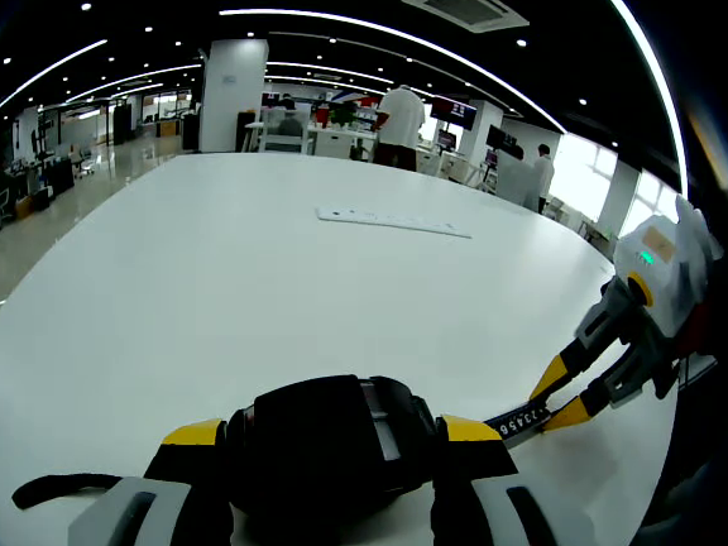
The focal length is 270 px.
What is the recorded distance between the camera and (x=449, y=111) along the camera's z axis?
9.960 ft

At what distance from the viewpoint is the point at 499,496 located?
0.047m

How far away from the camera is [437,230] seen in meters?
0.472

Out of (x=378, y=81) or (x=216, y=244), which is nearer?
(x=216, y=244)

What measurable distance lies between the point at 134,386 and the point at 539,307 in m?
0.471

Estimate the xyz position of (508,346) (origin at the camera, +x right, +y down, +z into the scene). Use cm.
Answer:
(15.5, 7.5, 24.7)

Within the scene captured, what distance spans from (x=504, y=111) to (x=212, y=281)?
712.7cm

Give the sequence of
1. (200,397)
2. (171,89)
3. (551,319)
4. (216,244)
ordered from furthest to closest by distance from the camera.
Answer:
(171,89)
(551,319)
(216,244)
(200,397)

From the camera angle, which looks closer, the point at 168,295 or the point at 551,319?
the point at 168,295

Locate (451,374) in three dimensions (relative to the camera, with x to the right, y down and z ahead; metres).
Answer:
(0.074, 0.082, 0.201)

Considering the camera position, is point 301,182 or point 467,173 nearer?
point 301,182

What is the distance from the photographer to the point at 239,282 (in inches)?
9.32

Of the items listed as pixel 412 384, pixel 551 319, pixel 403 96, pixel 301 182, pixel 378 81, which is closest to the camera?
pixel 412 384

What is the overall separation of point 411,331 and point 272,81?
7.135 m

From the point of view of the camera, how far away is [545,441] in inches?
6.03

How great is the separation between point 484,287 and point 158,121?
21.326 feet

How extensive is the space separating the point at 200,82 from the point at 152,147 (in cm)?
166.7

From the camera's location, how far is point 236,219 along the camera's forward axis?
346mm

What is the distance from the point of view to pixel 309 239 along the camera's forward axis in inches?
13.25

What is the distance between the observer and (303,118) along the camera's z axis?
8.406 ft

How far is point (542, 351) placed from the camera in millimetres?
252

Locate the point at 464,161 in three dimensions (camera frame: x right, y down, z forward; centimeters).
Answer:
(202.0, -223.1, 475.4)

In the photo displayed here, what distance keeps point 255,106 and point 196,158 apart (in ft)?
15.771
